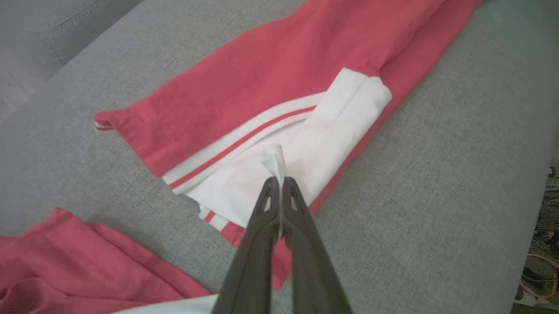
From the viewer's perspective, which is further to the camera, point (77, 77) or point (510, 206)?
point (77, 77)

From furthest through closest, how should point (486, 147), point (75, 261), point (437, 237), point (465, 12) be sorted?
point (465, 12), point (486, 147), point (437, 237), point (75, 261)

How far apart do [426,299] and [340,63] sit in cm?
17.8

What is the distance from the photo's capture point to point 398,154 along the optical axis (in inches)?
6.38

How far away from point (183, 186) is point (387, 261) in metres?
0.14

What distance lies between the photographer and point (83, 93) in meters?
0.19

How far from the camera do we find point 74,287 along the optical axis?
0.11m

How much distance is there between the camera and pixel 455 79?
0.19m

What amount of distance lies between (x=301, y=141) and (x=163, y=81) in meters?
0.14

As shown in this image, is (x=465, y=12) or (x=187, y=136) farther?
(x=465, y=12)

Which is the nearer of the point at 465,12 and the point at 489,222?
the point at 489,222

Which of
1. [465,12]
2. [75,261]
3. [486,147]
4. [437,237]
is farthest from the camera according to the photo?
[465,12]

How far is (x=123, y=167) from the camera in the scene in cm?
16.0

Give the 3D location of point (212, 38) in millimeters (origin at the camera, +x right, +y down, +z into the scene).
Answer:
(-63, -122, 198)

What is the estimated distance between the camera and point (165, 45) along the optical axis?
0.20 m

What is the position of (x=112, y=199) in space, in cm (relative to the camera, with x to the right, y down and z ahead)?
(-12.2, 2.4, 15.2)

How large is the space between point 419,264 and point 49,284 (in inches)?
8.73

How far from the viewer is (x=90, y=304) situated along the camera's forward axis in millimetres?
104

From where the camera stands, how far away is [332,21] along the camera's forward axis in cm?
16.5

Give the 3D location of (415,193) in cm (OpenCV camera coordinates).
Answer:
(10.1, 2.0, 15.5)

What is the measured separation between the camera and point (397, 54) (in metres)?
0.17

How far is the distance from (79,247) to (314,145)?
0.15m

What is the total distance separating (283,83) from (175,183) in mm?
101
